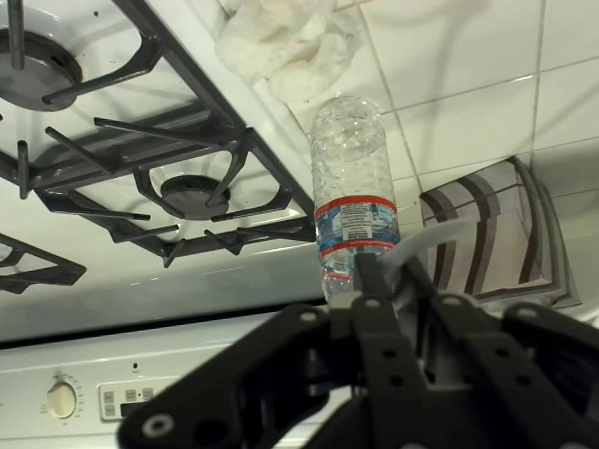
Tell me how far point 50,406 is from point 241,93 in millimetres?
587

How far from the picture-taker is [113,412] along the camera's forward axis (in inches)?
25.83

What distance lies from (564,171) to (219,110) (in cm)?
36.5

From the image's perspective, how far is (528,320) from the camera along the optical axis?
0.382 ft

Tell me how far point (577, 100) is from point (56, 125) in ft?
1.51

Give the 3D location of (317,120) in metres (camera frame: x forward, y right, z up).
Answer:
(0.376, 0.015, 0.086)

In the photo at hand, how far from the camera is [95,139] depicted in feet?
1.41

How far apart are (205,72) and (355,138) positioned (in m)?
0.13

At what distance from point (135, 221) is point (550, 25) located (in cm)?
47.9

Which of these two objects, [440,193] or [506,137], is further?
[440,193]

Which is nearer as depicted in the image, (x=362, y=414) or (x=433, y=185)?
(x=362, y=414)

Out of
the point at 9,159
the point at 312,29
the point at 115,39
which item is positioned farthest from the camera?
the point at 9,159

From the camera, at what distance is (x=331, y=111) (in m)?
0.37

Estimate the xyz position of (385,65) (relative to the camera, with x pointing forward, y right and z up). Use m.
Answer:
(0.343, 0.065, 0.119)

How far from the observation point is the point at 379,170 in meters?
0.35

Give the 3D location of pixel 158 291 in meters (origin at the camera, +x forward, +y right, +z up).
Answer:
(0.723, -0.222, -0.106)

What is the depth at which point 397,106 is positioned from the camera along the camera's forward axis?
1.265ft

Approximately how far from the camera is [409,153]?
1.470ft

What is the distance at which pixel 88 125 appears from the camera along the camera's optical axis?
1.376 ft

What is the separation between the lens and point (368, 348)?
99 mm

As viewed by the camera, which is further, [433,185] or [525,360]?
[433,185]

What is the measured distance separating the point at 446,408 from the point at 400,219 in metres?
0.49

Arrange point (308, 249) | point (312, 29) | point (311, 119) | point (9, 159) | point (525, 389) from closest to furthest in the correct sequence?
1. point (525, 389)
2. point (312, 29)
3. point (311, 119)
4. point (9, 159)
5. point (308, 249)
